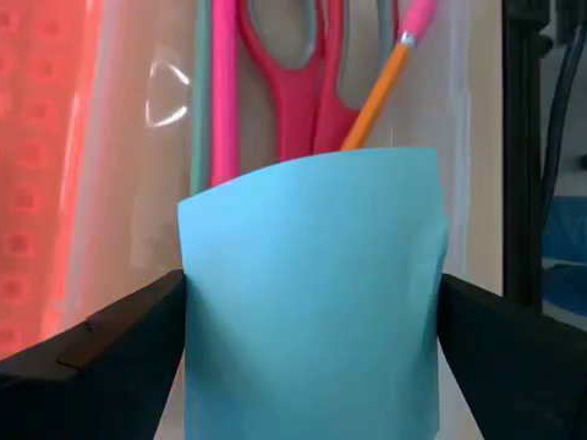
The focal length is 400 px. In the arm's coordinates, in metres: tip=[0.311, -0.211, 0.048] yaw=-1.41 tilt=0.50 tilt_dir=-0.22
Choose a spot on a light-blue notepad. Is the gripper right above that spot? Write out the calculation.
Light-blue notepad: at (310, 293)
Spot straight below the gripper: (319, 293)
Error right in the picture ≈ -0.010 m
Error up in the picture ≈ 0.002 m
Picture right, in the arm's axes = (cos(yaw), sin(yaw)) = (cos(-1.41), sin(-1.41)) = (0.160, -0.987)
Picture up, in the arm's axes = (-sin(yaw), cos(yaw)) = (0.987, 0.160)
Move = error right × picture right + error up × picture up = -0.010 × (0.160, -0.987) + 0.002 × (0.987, 0.160) = (0.000, 0.010) m
New position = tip + move = (0.311, -0.211) + (0.000, 0.010) = (0.311, -0.201) m
Length of the move = √(0.000² + 0.010²) = 0.010 m
Lined up (within 0.02 m)? 0.010 < 0.02, so yes
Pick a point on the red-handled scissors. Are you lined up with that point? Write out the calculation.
Red-handled scissors: at (310, 61)
Spot straight below the gripper: (319, 293)
Error right in the picture ≈ 0.010 m (as if seen from straight overhead; perspective puts the point's pixel left of the landing spot)
Error up in the picture ≈ 0.094 m
Picture right, in the arm's axes = (cos(yaw), sin(yaw)) = (cos(-1.41), sin(-1.41)) = (0.160, -0.987)
Picture up, in the arm's axes = (-sin(yaw), cos(yaw)) = (0.987, 0.160)
Move = error right × picture right + error up × picture up = 0.010 × (0.160, -0.987) + 0.094 × (0.987, 0.160) = (0.094, 0.005) m
New position = tip + move = (0.311, -0.211) + (0.094, 0.005) = (0.405, -0.206) m
Length of the move = √(0.094² + 0.005²) = 0.094 m
Lined up (within 0.02 m)? 0.094 ≥ 0.02, so no
